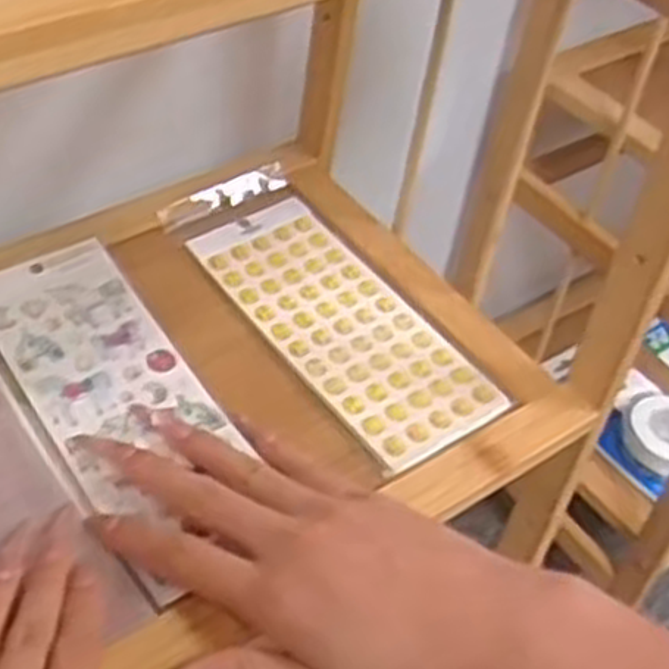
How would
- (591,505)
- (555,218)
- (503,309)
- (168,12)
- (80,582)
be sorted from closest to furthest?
(168,12) → (80,582) → (555,218) → (591,505) → (503,309)

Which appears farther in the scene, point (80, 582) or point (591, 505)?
point (591, 505)

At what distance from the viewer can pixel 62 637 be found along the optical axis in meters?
0.38

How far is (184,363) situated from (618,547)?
45.7 centimetres

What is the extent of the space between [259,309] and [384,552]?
16.6 cm

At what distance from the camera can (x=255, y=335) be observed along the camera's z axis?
518mm

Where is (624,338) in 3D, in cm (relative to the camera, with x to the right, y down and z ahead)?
(12.1, 0.1, 47.3)

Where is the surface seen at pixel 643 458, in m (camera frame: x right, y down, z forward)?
(0.225, 0.088, 0.836)

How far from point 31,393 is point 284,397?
0.11 metres

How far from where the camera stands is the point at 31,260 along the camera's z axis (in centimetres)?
51.7

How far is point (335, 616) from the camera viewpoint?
1.259 ft

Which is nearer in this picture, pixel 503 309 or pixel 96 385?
pixel 96 385

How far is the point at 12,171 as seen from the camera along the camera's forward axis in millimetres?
536

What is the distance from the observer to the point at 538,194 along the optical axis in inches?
28.65

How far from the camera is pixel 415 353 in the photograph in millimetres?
519

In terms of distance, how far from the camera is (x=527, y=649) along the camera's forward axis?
371mm

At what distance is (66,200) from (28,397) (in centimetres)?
12.9

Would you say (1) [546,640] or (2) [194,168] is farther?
(2) [194,168]

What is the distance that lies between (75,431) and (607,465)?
0.48 meters

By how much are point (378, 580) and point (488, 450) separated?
111mm

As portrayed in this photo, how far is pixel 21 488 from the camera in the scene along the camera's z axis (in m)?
0.44

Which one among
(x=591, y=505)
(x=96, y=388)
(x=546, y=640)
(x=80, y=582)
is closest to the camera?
(x=546, y=640)

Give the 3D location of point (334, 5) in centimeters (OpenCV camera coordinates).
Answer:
(0.0, -16.6, 53.5)
